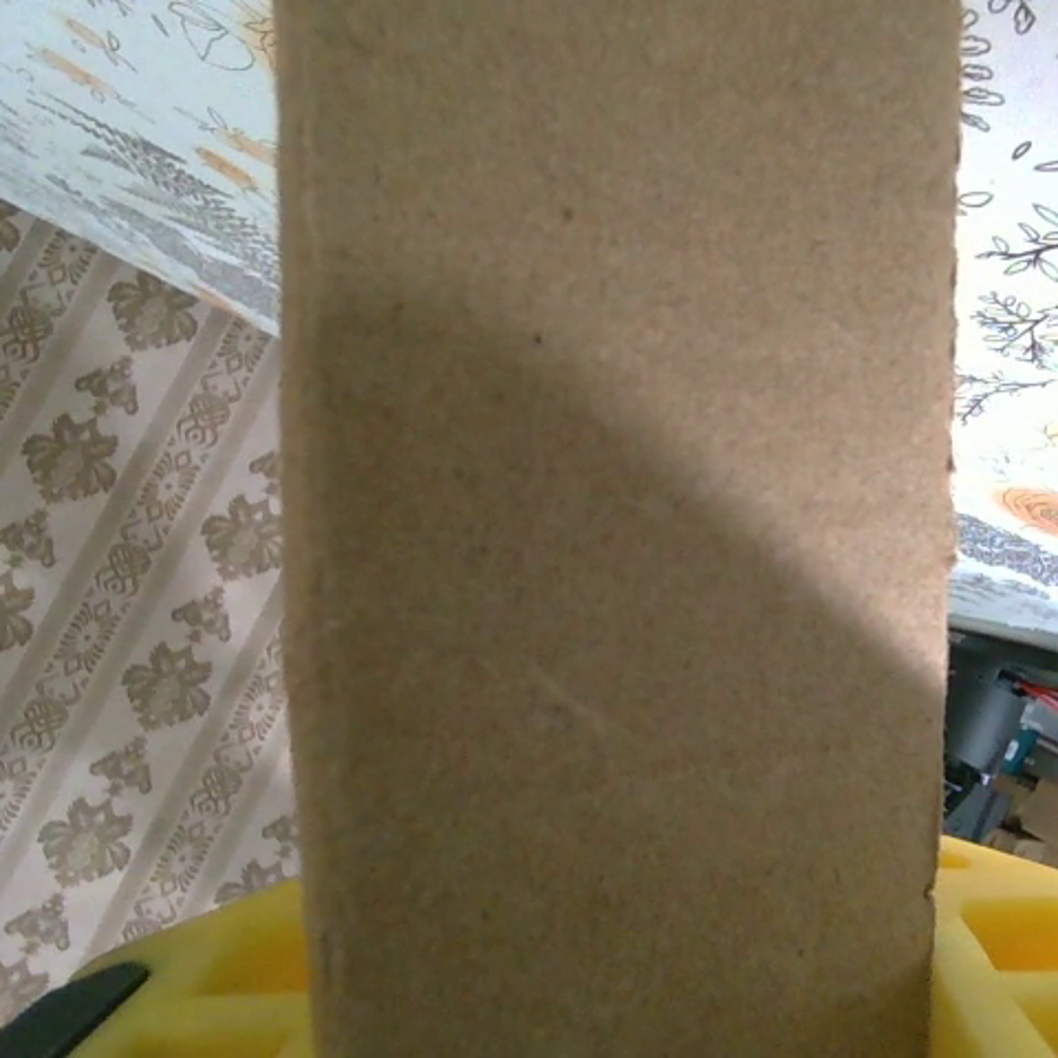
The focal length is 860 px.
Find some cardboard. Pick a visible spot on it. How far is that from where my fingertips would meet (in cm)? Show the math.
Where the fingertips would meet: at (669, 856), depth ≈ 9.3 cm
Cardboard: at (620, 252), depth ≈ 5.0 cm
Forward = object depth - fingertip depth = 5.0 - 9.3 = -4.3 cm
Right of the fingertips ≈ -0.3 cm
Down from the fingertips ≈ -5.2 cm
Distance = √(forward² + right² + down²) = √((-4.3)² + (-0.3)² + (-5.2)²) = 6.8 cm
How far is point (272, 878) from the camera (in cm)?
71.8
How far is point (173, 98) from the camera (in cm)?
22.2
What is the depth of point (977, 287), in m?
0.135
